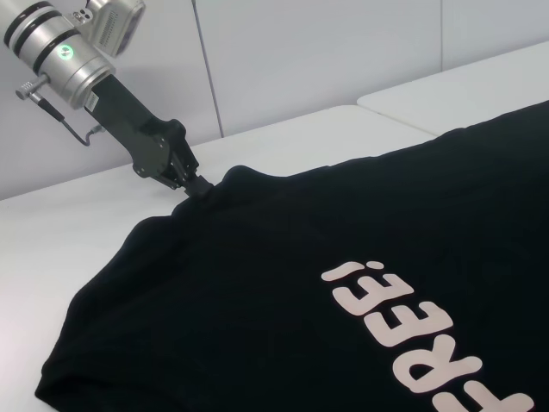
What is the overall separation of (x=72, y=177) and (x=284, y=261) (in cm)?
40.4

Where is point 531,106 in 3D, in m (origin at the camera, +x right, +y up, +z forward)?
(0.321, 0.125, 0.657)

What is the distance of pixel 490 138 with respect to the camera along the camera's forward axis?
0.59m

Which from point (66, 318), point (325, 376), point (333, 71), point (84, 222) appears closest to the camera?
point (325, 376)

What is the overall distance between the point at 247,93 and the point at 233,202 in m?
0.28

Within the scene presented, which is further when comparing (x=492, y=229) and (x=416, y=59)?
(x=416, y=59)

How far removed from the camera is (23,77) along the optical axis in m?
0.64

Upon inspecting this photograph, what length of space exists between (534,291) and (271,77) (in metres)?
0.51

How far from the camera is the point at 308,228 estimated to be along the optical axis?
1.533 ft

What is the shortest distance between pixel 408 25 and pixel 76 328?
0.66 metres

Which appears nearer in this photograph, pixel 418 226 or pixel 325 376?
pixel 325 376

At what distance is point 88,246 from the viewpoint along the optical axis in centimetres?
51.4

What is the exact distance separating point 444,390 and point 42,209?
0.50 m

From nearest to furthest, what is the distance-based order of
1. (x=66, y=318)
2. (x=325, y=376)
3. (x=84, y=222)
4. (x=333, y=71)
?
1. (x=325, y=376)
2. (x=66, y=318)
3. (x=84, y=222)
4. (x=333, y=71)

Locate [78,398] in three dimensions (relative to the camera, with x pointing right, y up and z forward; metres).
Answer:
(-0.121, -0.119, 0.328)

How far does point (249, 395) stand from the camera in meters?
0.31

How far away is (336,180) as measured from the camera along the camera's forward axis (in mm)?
545

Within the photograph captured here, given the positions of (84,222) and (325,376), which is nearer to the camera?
(325,376)

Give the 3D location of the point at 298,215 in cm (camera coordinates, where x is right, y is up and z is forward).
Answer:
(2.3, -0.9, 49.0)

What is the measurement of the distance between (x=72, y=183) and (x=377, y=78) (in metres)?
0.48

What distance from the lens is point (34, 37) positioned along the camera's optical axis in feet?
1.58

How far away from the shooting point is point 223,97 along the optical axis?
0.74m

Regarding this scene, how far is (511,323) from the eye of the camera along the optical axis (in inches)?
12.91
